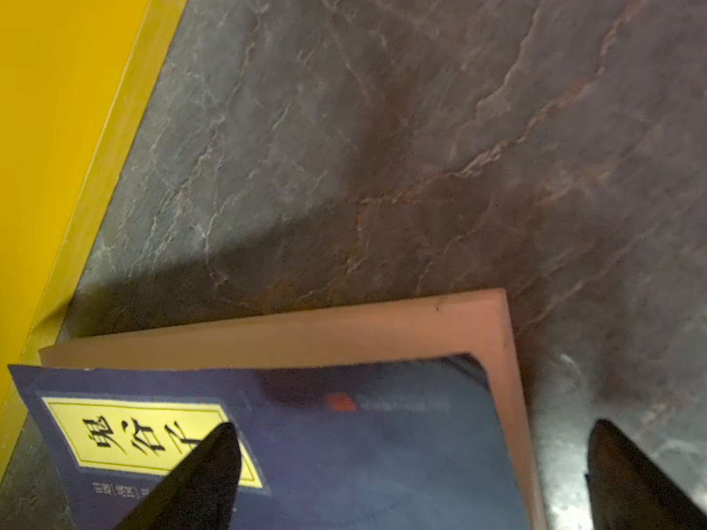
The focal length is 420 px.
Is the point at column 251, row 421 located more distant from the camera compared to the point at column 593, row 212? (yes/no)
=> Yes
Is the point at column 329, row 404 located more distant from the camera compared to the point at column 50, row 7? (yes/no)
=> No
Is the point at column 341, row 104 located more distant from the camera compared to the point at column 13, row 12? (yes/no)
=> No
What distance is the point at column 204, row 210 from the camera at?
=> About 15.6 centimeters from the camera.
